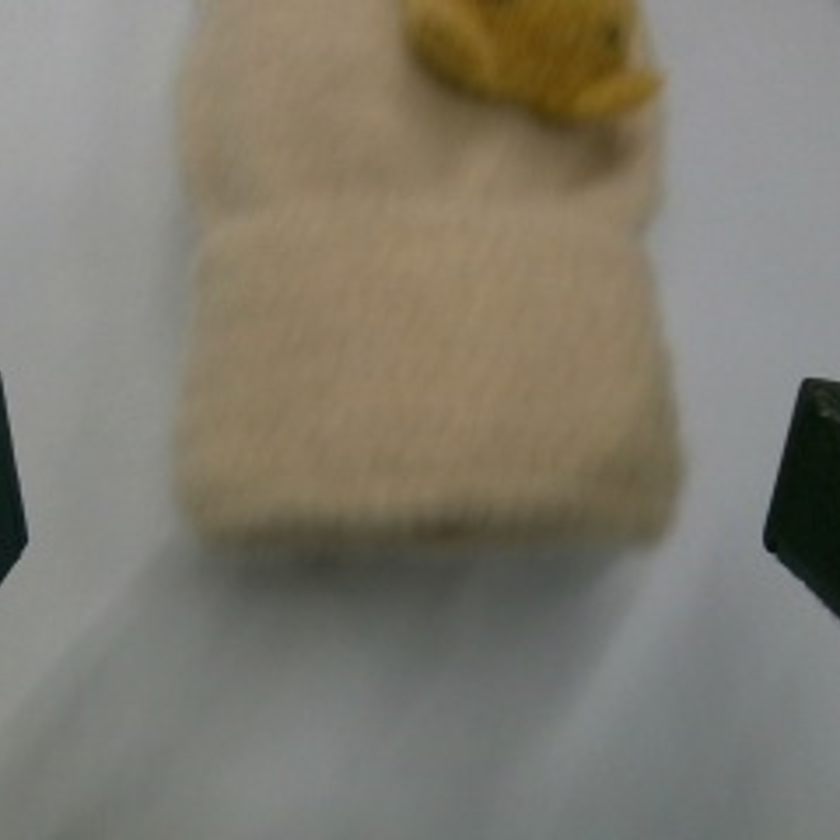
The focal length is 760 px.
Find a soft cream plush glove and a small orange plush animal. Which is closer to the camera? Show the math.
Soft cream plush glove: at (425, 397), depth ≈ 10.9 cm
Small orange plush animal: at (533, 54), depth ≈ 14.4 cm
Compare the depths: 10.9 < 14.4
Answer: soft cream plush glove
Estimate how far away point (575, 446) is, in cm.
10.7
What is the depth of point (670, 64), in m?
0.196
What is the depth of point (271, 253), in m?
0.120
